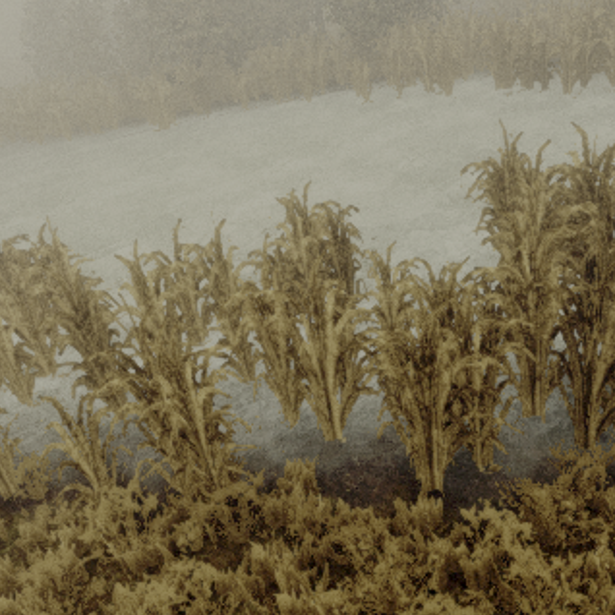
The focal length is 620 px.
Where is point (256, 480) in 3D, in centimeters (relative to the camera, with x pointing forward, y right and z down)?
(524, -45, 148)

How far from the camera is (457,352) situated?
205 inches

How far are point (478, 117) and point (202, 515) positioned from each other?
13.9 metres

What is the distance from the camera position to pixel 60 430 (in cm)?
537

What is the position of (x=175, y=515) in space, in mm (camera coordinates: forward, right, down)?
(5574, -1218, 1903)

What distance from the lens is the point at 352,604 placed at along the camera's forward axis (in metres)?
4.61

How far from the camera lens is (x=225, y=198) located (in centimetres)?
1445

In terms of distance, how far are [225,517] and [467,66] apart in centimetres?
1778

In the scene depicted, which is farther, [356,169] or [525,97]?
[525,97]

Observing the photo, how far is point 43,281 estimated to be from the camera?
8785mm

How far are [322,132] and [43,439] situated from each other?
12877 mm

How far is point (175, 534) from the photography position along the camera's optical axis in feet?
17.4

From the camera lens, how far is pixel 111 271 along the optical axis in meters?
11.8

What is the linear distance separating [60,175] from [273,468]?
16081 mm

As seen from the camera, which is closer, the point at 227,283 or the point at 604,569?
the point at 604,569

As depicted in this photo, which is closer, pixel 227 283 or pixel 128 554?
pixel 128 554

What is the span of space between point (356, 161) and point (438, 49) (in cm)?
535

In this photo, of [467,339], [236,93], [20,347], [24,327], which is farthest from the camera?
[236,93]

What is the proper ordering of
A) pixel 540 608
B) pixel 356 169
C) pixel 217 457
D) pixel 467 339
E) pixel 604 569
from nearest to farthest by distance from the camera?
pixel 540 608
pixel 604 569
pixel 467 339
pixel 217 457
pixel 356 169

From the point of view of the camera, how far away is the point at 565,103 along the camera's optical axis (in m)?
15.6

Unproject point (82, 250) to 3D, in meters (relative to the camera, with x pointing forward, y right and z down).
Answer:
(13.20, -4.85, -1.21)

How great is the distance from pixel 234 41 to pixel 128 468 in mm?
20895

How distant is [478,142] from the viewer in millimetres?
14379
